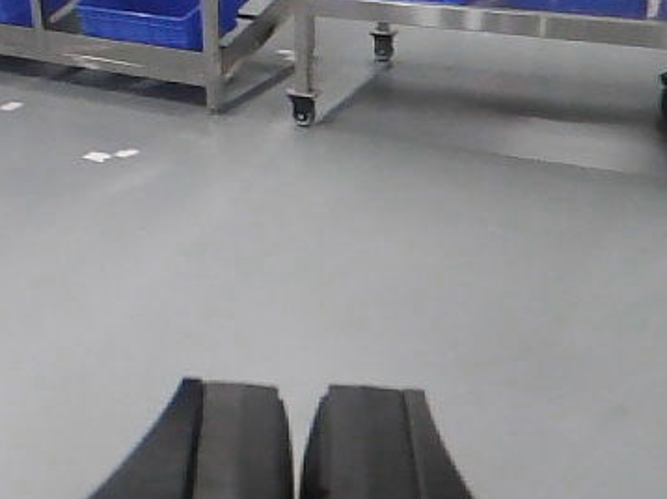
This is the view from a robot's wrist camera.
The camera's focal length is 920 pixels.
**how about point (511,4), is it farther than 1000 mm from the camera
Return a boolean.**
True

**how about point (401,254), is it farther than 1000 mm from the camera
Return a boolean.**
True

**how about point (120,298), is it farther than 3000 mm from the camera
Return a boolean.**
False

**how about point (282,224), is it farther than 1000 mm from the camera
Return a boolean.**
True

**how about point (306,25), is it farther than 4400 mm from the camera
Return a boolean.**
False

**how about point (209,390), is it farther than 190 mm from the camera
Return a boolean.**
False

